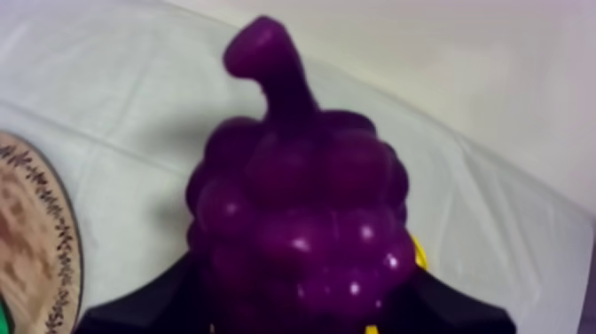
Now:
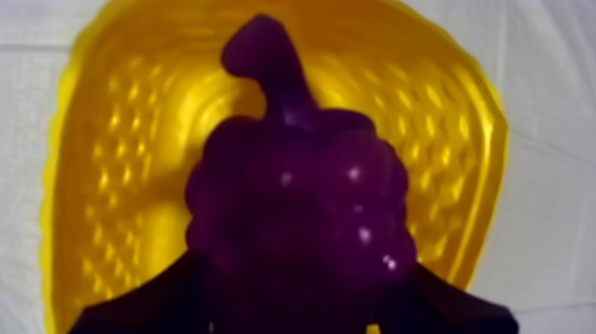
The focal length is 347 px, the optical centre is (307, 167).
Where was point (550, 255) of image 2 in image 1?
out of view
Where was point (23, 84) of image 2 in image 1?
[158, 192]
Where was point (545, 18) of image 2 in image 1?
[475, 198]
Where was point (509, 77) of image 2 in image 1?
[444, 237]
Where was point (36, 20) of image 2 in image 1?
[174, 154]
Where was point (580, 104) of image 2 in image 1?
[494, 251]
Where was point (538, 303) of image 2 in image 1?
out of view
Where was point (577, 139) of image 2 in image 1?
[490, 274]
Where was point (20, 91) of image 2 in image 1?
[155, 195]
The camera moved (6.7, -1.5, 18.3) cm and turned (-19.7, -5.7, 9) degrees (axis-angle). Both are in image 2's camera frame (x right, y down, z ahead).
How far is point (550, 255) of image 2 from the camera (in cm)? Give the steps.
Match in image 1: out of view, so can't triangulate
Depth ≈ 27.6 cm
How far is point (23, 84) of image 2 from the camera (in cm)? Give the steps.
Match in image 1: (158, 192)
Lens distortion: too large to triangulate
Depth ≈ 17.5 cm
